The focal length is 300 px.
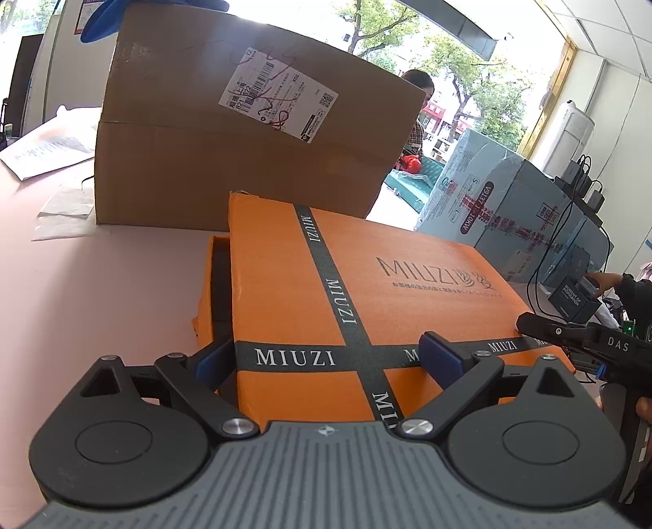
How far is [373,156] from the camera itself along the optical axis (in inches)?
17.47

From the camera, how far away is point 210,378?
10.6 cm

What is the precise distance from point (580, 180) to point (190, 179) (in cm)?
95.1

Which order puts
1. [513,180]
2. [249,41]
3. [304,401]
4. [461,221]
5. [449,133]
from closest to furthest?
[304,401], [249,41], [513,180], [461,221], [449,133]

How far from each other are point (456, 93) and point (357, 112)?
4.195 metres

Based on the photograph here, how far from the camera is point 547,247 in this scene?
0.733 metres

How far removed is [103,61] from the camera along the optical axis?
3.082ft

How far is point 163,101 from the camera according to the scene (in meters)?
0.276

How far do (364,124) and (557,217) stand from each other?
0.638m

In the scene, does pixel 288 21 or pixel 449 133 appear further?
pixel 449 133

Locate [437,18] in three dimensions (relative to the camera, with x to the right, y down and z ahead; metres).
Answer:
(1.343, -3.032, 2.606)

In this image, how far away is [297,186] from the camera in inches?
17.09

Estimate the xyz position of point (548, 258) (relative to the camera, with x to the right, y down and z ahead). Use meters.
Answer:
(0.706, -0.026, 0.786)

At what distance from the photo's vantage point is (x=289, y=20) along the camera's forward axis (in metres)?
2.756

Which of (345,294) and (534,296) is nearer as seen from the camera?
(345,294)

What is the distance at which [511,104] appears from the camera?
3.135 meters

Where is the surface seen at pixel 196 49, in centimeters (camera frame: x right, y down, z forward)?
(-14.5, -24.1, 25.2)

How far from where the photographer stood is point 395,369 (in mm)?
137

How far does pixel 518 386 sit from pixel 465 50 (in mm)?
4591

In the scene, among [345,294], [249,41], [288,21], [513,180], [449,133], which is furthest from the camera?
[449,133]

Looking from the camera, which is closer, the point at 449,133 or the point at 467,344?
the point at 467,344

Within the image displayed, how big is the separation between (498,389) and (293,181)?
0.394 metres

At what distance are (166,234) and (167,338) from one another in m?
0.182
